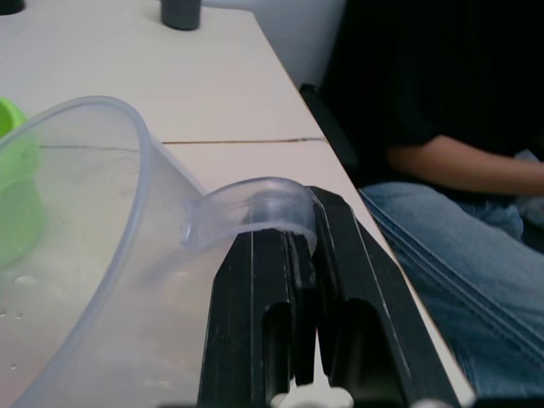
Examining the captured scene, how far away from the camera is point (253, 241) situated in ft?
0.226

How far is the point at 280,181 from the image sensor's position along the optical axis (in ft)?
0.272

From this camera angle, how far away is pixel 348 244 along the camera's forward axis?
0.220 ft

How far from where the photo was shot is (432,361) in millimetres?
56

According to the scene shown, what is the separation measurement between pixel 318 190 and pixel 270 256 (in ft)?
0.088

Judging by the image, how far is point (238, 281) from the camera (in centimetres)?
6.1

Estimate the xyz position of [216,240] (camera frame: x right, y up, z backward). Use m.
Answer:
(-0.013, -0.009, -0.078)

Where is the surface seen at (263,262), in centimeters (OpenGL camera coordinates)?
(-0.2, -1.2, -6.4)

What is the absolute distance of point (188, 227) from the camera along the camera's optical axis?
8.7 cm

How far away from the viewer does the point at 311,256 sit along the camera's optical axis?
0.236ft

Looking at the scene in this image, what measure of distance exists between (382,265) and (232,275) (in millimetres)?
29

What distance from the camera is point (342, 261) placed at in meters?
0.063

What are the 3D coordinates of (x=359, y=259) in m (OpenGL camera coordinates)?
(0.017, -0.011, -0.064)

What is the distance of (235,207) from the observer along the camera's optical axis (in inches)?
3.18
